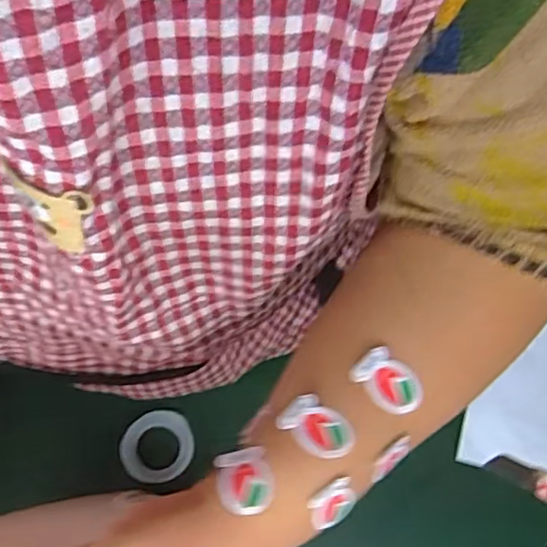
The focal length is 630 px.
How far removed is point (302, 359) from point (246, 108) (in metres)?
0.117

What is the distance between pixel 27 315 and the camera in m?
0.344

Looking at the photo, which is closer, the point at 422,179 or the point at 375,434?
the point at 375,434

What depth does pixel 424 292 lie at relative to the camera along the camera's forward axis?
285mm

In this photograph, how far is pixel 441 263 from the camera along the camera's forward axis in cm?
28.7

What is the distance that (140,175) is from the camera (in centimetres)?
24.3

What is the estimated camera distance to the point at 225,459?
9.89 inches

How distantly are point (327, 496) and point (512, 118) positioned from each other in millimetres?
159

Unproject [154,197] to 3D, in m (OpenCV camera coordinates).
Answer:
(-0.046, -0.027, 0.252)

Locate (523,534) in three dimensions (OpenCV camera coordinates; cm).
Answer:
(21.0, 22.0, 49.8)

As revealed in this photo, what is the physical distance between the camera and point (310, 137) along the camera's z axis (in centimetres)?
24.0

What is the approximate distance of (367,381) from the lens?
267 mm

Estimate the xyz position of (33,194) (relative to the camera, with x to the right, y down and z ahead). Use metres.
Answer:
(-0.080, -0.024, 0.215)

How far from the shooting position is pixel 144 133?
0.754 feet

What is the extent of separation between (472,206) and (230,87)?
0.124m

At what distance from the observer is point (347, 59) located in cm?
21.1

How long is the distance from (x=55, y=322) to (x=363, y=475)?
7.41 inches

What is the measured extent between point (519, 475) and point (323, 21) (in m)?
0.439

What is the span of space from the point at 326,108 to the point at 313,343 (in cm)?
11.1
